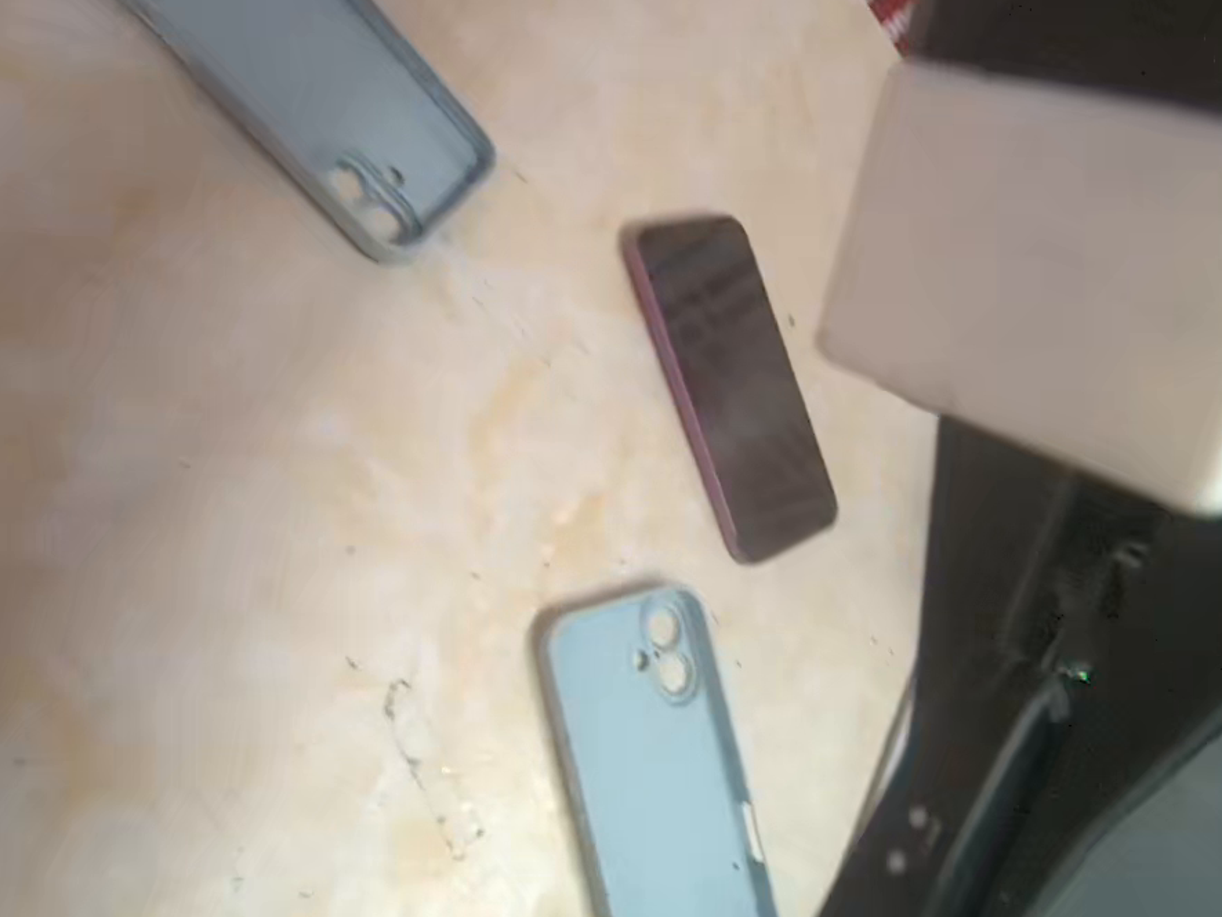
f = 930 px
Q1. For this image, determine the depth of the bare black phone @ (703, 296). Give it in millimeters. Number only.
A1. 421

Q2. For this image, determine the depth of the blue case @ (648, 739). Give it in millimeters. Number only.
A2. 355

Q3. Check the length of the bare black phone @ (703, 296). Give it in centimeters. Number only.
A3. 14.7

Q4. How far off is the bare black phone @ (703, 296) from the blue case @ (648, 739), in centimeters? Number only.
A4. 18.5

